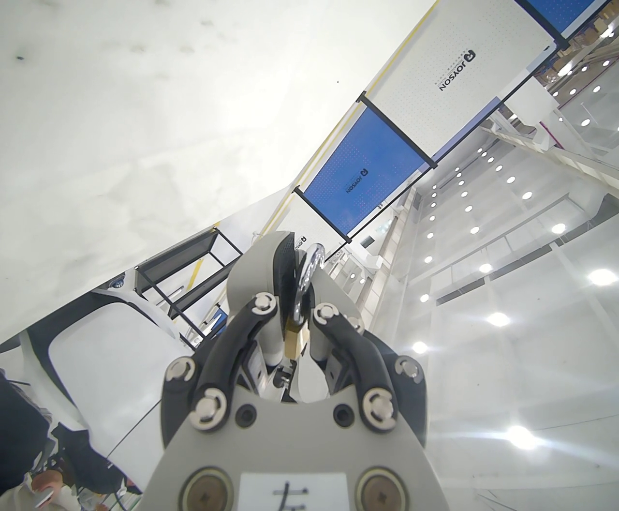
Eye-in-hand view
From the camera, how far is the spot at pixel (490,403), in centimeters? About 651.3cm.
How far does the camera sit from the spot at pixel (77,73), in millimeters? About 98mm.
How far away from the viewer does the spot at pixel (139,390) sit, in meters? About 0.379m.
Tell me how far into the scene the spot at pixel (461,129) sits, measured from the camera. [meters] About 2.288m.
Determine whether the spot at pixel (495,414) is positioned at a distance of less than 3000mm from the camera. No.
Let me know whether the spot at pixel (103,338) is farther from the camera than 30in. No.
